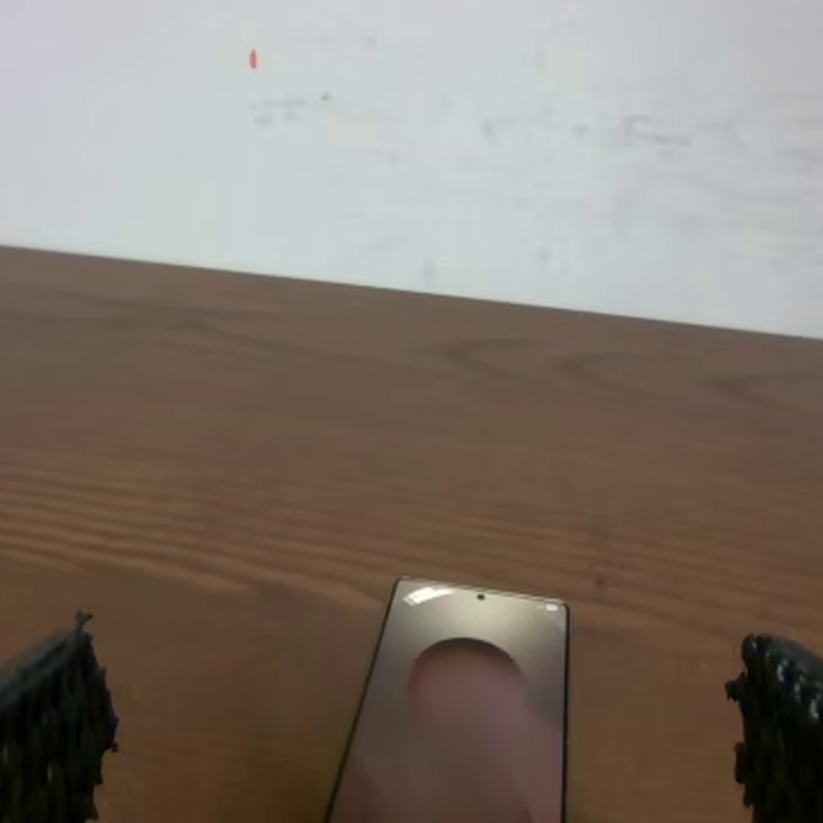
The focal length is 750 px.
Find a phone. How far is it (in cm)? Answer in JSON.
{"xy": [453, 746], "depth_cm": 26.9}
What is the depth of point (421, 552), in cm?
35.4
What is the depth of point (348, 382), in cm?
48.3
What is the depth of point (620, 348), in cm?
56.1
